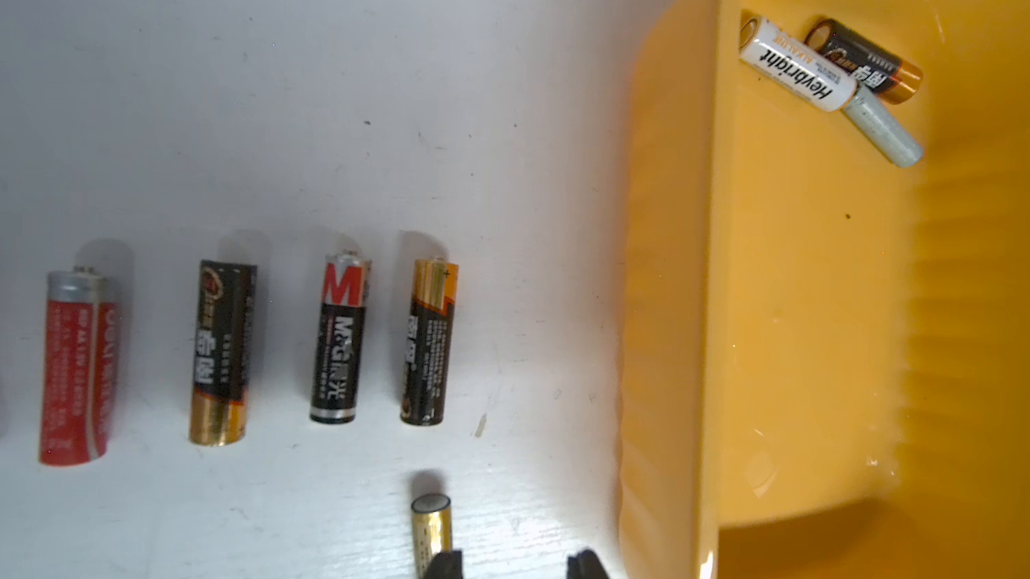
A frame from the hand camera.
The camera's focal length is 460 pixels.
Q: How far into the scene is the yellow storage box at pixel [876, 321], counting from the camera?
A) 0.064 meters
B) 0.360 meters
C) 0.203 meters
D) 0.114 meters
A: C) 0.203 meters
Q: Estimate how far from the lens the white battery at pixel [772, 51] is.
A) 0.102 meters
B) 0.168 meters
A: B) 0.168 meters
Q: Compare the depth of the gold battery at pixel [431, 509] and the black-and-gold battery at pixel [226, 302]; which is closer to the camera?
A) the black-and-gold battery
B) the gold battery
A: A) the black-and-gold battery
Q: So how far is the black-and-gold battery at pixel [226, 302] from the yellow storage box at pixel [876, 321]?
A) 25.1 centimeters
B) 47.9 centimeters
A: A) 25.1 centimeters
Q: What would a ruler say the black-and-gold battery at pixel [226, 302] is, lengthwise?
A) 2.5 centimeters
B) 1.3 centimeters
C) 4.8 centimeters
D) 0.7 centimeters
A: C) 4.8 centimeters
